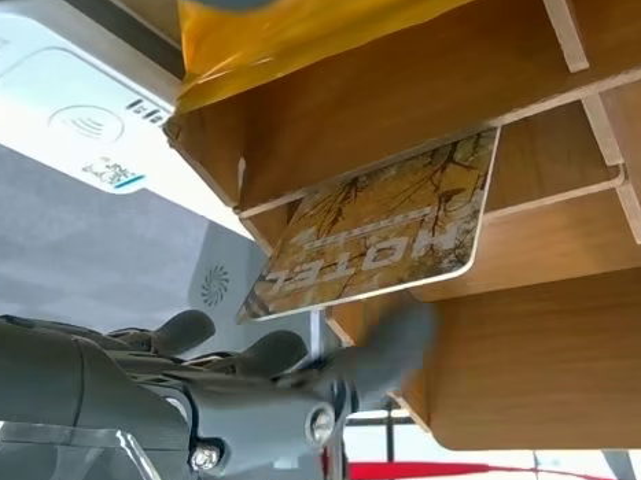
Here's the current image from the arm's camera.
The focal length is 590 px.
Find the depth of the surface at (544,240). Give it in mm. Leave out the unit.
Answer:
226
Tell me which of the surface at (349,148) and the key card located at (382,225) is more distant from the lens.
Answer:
surface at (349,148)
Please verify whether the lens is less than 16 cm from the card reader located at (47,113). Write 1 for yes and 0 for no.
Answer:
0
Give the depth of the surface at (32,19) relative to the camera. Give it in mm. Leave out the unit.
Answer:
171
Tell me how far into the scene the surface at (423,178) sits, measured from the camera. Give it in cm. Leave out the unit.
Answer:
13.4
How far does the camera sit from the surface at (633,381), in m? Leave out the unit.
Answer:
0.215
